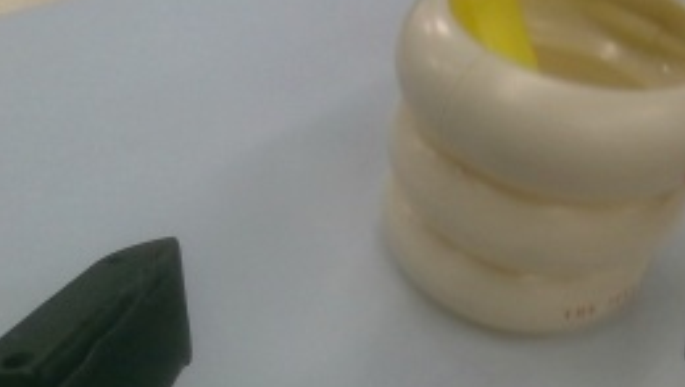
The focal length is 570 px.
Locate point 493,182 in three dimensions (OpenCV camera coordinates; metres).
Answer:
(0.043, -0.003, 0.161)

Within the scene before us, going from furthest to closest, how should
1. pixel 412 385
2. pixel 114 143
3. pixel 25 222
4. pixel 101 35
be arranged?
1. pixel 101 35
2. pixel 114 143
3. pixel 25 222
4. pixel 412 385

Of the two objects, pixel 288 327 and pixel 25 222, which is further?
pixel 25 222

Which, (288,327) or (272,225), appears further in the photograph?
(272,225)

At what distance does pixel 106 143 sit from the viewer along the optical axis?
27.0cm

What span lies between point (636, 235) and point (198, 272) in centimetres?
15.2

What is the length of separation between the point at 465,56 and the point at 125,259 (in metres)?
0.102

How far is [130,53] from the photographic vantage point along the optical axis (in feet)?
1.060

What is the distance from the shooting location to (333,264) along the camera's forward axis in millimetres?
222

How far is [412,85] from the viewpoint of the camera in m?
0.160

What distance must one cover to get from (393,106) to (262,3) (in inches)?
5.03

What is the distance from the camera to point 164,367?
81mm

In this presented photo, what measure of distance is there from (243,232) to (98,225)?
58 mm

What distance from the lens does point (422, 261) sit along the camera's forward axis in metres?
0.196

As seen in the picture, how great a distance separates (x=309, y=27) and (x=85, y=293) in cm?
29.9

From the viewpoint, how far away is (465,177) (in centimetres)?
16.5

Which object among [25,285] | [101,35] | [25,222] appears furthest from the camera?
[101,35]

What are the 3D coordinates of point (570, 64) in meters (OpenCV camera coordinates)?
(0.084, -0.047, 0.207)

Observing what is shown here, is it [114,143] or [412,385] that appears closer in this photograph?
[412,385]

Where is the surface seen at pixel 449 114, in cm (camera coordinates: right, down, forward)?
(2.8, -2.1, 15.1)

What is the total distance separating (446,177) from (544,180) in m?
0.031

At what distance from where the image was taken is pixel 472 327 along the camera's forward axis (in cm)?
20.3

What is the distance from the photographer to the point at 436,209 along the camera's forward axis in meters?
0.176
